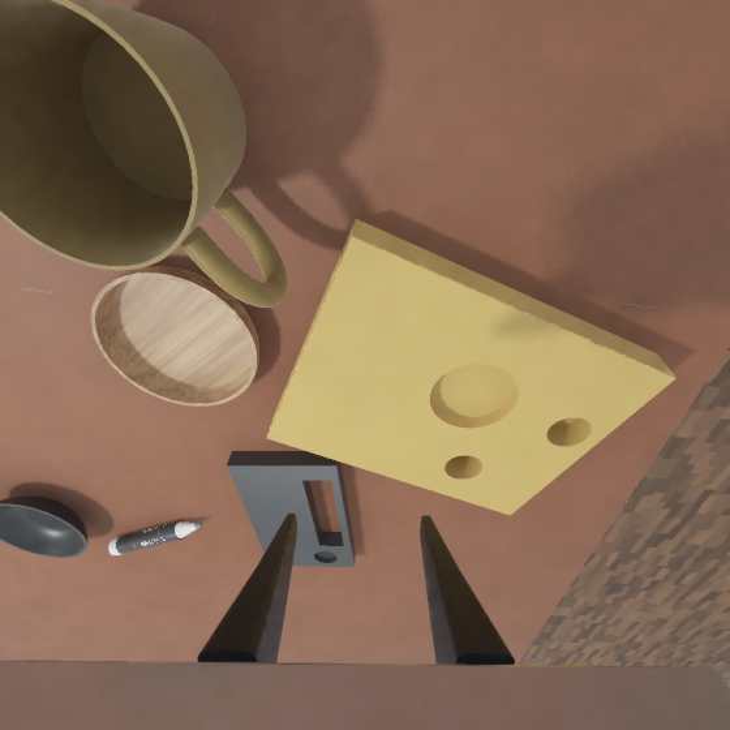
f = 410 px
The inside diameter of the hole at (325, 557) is 0.02 meters.
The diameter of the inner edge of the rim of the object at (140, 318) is 0.08 meters.
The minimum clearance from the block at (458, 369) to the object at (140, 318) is 0.02 meters.
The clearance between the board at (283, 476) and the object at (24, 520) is 0.15 meters.
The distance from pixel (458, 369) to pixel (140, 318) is 0.18 meters.
